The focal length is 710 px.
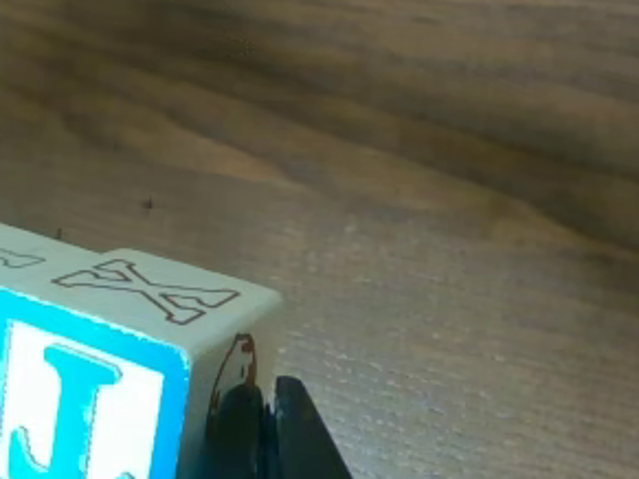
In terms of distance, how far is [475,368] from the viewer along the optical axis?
22.5cm

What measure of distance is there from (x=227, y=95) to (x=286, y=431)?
0.652 ft

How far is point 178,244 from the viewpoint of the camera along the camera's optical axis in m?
0.25

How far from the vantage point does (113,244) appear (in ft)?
0.85

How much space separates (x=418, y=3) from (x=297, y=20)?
0.04m

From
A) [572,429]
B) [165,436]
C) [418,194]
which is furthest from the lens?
[418,194]

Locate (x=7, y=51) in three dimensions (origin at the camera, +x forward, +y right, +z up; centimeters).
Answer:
(28.6, -13.3, 8.0)

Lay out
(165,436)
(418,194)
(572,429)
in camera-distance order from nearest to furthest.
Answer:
1. (165,436)
2. (572,429)
3. (418,194)

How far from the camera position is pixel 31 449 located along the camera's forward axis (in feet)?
0.29

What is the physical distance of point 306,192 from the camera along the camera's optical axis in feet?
0.81

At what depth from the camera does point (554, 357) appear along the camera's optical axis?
0.725 ft

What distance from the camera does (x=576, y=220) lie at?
8.91 inches

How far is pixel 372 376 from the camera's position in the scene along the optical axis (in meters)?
0.23

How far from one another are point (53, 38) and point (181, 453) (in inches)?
9.67

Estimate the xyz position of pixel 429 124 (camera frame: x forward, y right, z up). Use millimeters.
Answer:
(242, 36, 39)

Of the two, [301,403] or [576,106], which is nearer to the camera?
[301,403]

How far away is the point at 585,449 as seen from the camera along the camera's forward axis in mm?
215

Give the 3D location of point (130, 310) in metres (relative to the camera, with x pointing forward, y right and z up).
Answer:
(0.089, -0.024, -0.009)

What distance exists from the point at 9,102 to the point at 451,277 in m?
0.19

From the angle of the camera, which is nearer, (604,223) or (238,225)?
(604,223)

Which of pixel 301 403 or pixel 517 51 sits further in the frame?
pixel 517 51

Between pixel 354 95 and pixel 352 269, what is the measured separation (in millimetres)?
61

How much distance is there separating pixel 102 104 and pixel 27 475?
0.21 meters
